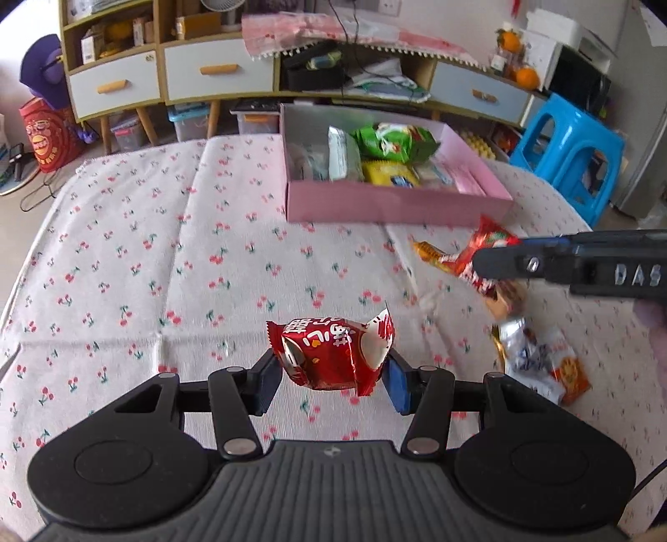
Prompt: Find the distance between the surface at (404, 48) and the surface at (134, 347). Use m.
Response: 1.08m

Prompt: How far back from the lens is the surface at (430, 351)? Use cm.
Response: 21cm

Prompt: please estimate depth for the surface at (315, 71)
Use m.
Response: 0.81m

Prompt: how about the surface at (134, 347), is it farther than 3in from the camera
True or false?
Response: True

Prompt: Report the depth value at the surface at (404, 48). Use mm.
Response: 779mm

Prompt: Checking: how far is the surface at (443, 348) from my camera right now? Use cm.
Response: 21cm

